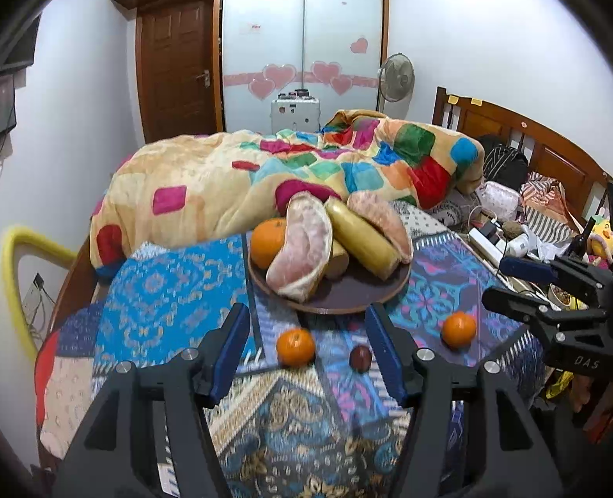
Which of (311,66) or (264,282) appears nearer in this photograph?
(264,282)

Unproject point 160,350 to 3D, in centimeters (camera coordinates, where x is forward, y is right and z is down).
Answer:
(19.4, -14.7, 10.3)

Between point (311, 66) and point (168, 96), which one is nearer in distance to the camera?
point (311, 66)

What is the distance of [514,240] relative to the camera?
581 mm

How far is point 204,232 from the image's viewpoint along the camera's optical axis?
0.48 m

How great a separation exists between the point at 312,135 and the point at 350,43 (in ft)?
4.68

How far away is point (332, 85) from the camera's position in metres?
1.77

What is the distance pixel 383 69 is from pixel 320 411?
192.6cm

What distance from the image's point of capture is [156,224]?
0.48 metres

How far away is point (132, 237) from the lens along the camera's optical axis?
0.50 m

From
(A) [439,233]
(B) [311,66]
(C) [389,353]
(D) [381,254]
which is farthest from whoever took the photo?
(B) [311,66]

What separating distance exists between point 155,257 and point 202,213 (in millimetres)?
206

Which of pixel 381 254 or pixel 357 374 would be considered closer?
pixel 357 374

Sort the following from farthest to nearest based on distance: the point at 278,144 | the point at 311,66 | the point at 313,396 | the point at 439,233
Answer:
1. the point at 311,66
2. the point at 278,144
3. the point at 439,233
4. the point at 313,396

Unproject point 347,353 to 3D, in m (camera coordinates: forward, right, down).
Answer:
(0.201, 0.037, 0.095)

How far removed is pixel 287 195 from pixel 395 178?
12.94 inches

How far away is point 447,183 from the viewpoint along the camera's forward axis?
1.983 ft

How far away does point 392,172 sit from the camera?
25.21 inches

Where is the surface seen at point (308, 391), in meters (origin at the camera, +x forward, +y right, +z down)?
(0.172, 0.002, 0.117)

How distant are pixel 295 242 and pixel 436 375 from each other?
0.19 meters

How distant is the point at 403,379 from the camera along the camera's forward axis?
66 mm

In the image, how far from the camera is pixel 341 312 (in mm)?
212

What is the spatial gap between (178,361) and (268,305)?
18.2cm
